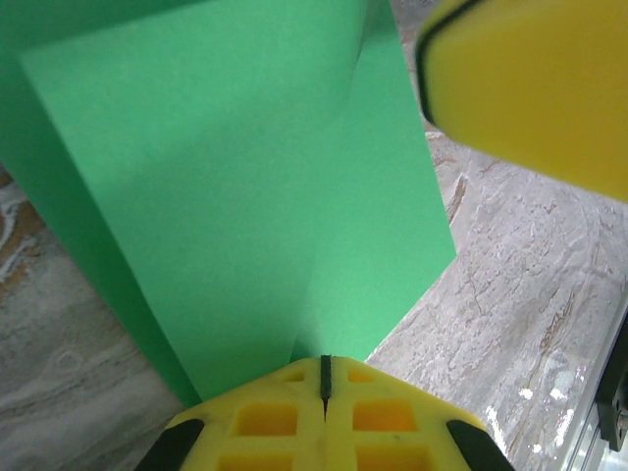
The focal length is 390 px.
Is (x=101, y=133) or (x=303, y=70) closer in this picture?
(x=101, y=133)

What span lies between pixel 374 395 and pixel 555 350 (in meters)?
0.19

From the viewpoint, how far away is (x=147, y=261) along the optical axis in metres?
0.07

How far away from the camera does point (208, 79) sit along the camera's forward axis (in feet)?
0.23

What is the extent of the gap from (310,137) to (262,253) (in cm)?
2.7

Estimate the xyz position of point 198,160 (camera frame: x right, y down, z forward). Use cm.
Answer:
(-2.2, -1.4, 6.9)

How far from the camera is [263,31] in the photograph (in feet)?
0.25

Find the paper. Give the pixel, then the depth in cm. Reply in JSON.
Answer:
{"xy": [245, 196], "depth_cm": 7.5}

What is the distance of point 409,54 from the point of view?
10.9 cm

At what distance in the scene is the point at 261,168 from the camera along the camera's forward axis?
7.7 centimetres

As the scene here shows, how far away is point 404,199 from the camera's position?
110 mm

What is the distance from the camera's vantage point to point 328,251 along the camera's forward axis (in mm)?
92

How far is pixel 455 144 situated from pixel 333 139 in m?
0.06

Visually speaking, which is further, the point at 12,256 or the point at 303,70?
the point at 303,70

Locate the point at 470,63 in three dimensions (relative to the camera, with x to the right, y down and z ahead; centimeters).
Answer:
(2.0, -2.3, 5.1)

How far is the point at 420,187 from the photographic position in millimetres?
114

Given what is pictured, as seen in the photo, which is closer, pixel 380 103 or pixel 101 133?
pixel 101 133

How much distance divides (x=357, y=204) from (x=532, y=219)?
11.8cm
